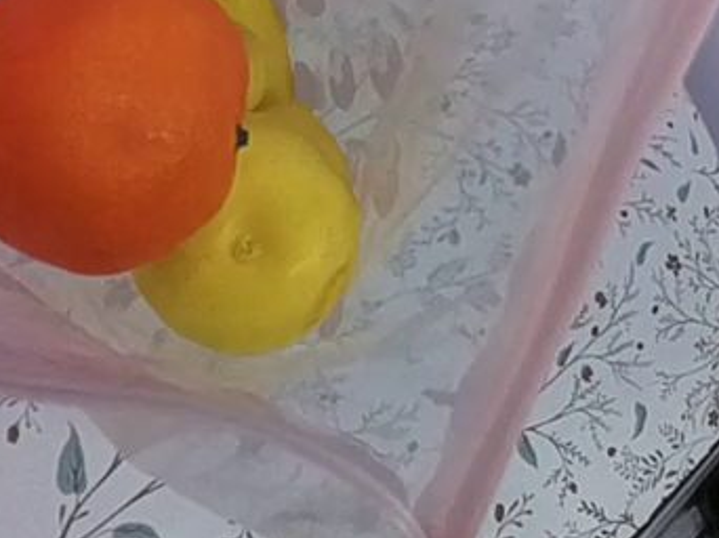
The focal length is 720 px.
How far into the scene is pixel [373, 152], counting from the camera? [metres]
Roughly 0.426 metres.

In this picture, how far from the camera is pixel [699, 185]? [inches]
Approximately 22.8 inches.

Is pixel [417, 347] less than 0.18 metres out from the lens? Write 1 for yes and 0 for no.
0

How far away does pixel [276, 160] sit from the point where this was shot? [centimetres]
I'd estimate 20.2 centimetres.

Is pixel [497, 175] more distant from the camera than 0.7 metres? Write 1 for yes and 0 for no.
0

